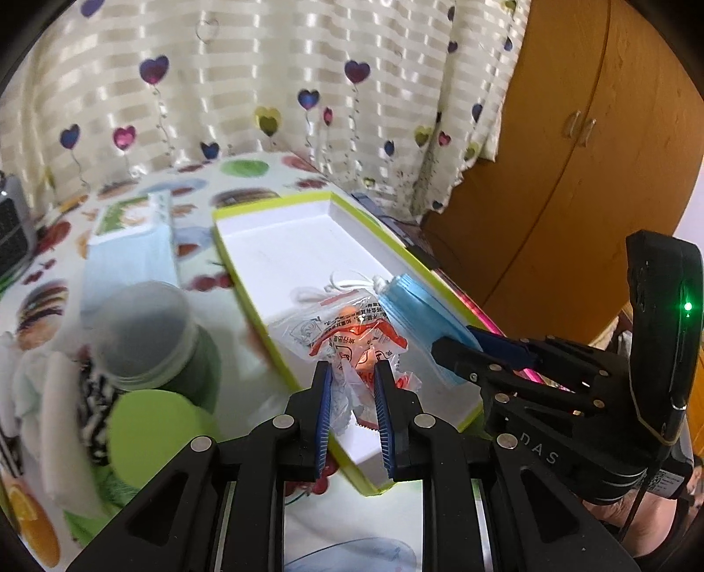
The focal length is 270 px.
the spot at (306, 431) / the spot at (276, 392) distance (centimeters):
10.3
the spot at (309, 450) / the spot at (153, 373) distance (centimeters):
8.7
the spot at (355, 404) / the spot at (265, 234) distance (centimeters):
22.7
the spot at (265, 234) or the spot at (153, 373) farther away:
spot at (265, 234)
